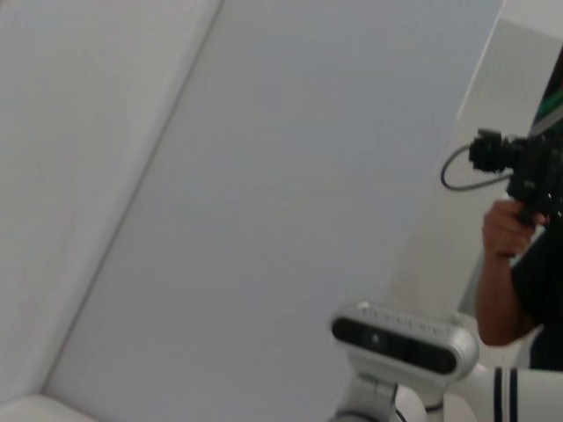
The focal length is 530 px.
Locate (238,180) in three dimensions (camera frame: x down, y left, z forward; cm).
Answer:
(-4.5, 5.0, 73.3)

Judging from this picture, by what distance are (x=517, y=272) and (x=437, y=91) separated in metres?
0.315

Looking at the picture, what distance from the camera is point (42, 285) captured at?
0.661 meters

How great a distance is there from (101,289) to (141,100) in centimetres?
26.4

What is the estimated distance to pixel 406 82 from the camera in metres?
0.710

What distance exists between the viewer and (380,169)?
0.705 metres

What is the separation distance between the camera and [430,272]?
4.540 ft

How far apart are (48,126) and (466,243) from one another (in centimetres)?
110.3

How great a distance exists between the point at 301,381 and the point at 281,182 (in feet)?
0.862

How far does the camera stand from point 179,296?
2.398ft

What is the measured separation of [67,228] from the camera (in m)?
0.663

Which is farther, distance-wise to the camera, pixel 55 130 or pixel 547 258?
pixel 547 258

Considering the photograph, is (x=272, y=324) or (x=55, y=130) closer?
(x=55, y=130)

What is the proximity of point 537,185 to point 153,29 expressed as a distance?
0.537 m

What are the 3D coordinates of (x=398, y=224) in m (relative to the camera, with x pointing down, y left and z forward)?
(0.015, -0.159, 0.696)

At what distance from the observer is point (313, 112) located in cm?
72.5

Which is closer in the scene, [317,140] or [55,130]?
[55,130]

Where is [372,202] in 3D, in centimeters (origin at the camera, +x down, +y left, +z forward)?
(-1.4, -12.7, 70.3)

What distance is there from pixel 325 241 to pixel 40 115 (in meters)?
0.370

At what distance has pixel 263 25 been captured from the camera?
0.747 meters

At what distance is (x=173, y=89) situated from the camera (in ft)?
2.480
